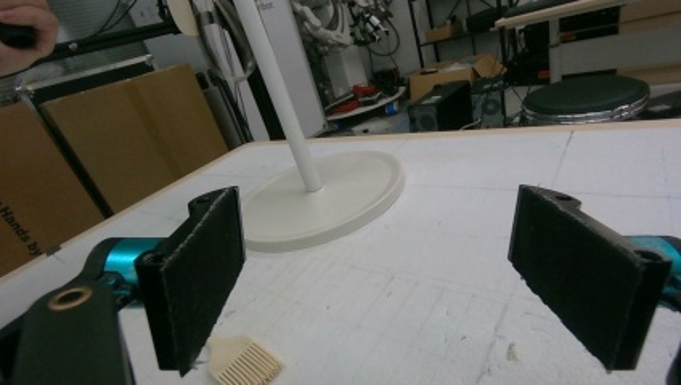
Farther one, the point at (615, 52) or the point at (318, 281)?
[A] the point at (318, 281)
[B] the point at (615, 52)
B

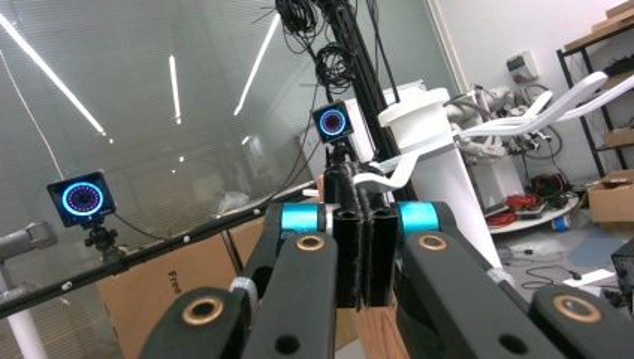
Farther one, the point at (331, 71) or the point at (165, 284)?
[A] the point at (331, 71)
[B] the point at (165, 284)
B

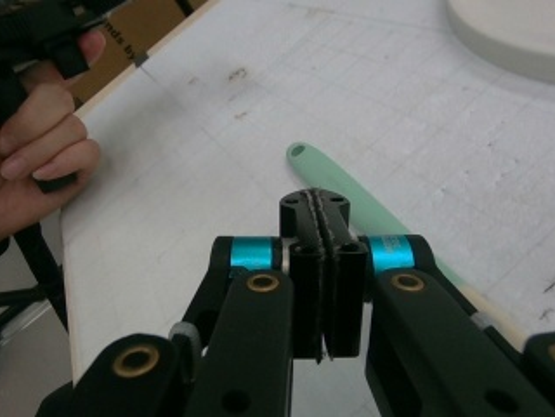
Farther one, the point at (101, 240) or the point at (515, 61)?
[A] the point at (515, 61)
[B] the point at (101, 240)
B

